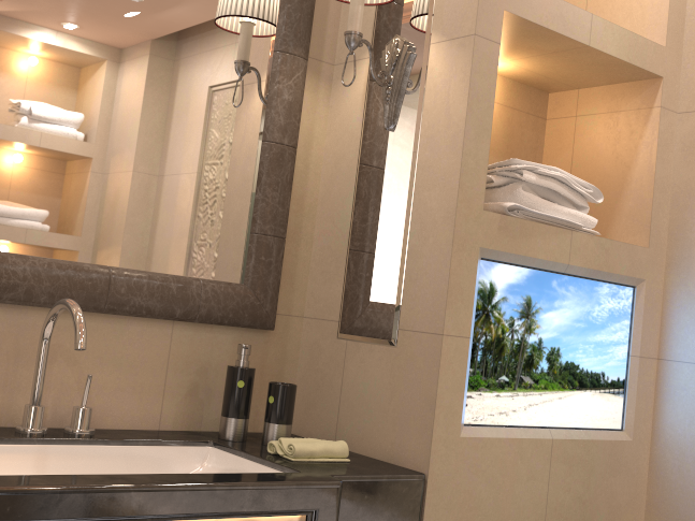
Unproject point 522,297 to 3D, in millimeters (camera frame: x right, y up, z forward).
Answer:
(393, -81, 2147)

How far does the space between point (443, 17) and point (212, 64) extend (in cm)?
53

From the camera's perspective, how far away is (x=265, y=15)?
224 cm

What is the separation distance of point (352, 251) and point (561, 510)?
2.50ft

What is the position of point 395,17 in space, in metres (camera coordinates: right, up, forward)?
(0.11, 0.57, 2.22)

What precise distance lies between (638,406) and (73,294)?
54.7 inches

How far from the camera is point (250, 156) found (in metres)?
2.23

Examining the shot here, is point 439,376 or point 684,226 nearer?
point 439,376

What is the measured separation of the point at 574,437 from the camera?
2242 millimetres

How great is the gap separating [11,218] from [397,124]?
0.86 m

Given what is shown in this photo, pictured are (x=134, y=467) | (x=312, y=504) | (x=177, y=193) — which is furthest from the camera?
(x=177, y=193)

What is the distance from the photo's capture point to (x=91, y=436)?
191cm

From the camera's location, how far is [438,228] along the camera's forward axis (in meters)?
2.02

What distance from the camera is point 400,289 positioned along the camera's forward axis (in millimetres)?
2090

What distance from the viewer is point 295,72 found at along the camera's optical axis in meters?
2.27

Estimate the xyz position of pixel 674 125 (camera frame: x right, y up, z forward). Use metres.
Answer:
(0.85, 0.35, 2.47)

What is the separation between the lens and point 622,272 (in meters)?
2.34

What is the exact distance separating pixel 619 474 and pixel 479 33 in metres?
1.12

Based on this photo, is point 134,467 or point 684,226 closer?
point 134,467

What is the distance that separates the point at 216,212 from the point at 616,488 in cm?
117

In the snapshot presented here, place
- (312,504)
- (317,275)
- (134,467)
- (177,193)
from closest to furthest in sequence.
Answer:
(312,504), (134,467), (177,193), (317,275)

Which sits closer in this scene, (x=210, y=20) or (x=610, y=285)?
(x=210, y=20)

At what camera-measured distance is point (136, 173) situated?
2051mm
